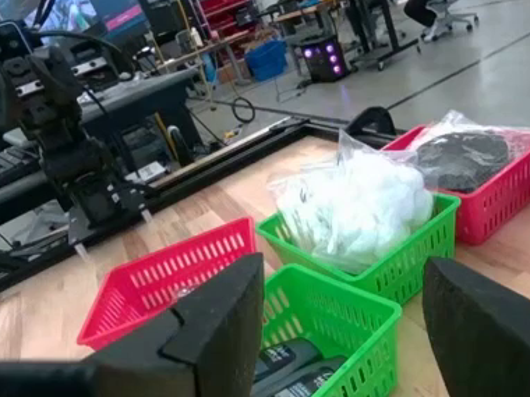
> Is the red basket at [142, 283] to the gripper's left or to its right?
left
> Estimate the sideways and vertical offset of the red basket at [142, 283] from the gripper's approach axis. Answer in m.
left 0.167 metres; down 0.184 metres
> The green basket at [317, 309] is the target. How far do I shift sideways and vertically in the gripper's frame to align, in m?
right 0.001 metres; down 0.137 metres
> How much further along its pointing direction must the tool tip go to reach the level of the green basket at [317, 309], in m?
0.180 metres
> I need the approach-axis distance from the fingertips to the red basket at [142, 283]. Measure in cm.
29.1 centimetres
